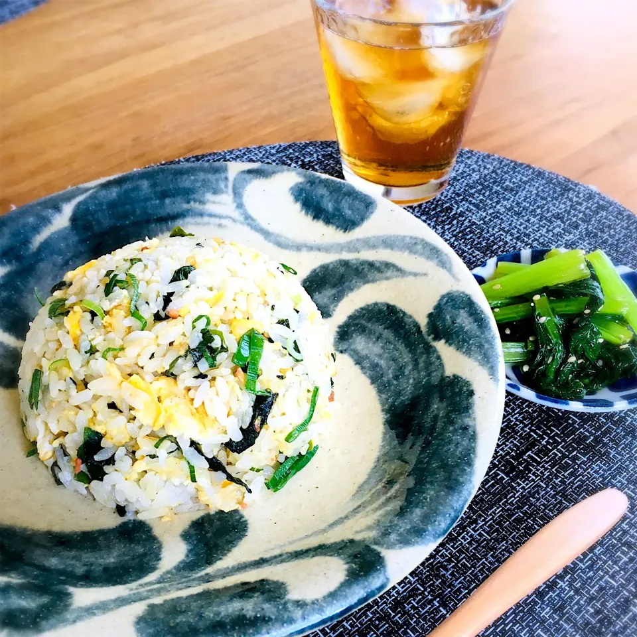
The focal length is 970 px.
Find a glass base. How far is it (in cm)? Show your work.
Position in the image: (398, 190)
Edges: (345, 178), (439, 193)
Size in pixels = √((439 − 345)² + (193 − 178)²) = 95 px
Physical size ≈ 4.7 cm
Depth = focal length × physical size ÷ size in pixels = 970 × 4.7 ÷ 95 = 48.0 cm
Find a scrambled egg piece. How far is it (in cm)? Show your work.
Position in the image: (180, 411)
Edges: (152, 381), (203, 436)
Size in pixels = √((203 − 152)² + (436 − 381)²) = 75 px
Physical size ≈ 2.6 cm
Depth = focal length × physical size ÷ size in pixels = 970 × 2.6 ÷ 75 = 33.6 cm
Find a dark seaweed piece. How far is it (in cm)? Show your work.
Position in the image: (254, 423)
Edges: (235, 452), (273, 393)
Size in pixels = √((273 − 235)² + (452 − 393)²) = 70 px
Physical size ≈ 2.5 cm
Depth = focal length × physical size ÷ size in pixels = 970 × 2.5 ÷ 70 = 34.6 cm
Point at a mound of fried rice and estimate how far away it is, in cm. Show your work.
Position in the image: (175, 378)
Edges: (21, 405), (332, 349)
Size in pixels = √((332 − 21)² + (405 − 349)²) = 316 px
Physical size ≈ 11.4 cm
Depth = focal length × physical size ÷ size in pixels = 970 × 11.4 ÷ 316 = 35.0 cm
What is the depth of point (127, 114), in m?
0.57
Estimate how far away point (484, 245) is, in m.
0.47
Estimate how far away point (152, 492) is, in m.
0.34
